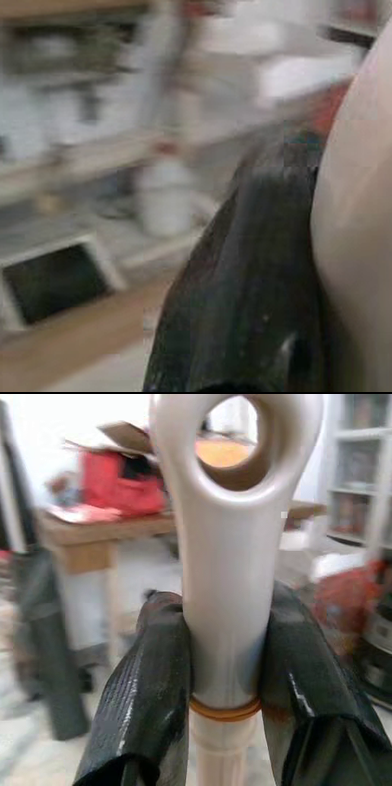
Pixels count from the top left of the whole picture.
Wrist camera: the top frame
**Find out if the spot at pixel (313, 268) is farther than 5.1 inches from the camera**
No

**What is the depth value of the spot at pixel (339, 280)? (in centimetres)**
6.1 centimetres

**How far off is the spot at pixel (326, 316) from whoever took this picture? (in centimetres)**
6.5 centimetres

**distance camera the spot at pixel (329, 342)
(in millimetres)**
67 millimetres

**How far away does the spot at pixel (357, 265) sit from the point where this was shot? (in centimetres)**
5.8 centimetres

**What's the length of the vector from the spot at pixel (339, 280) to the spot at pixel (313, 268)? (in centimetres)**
0.3 centimetres

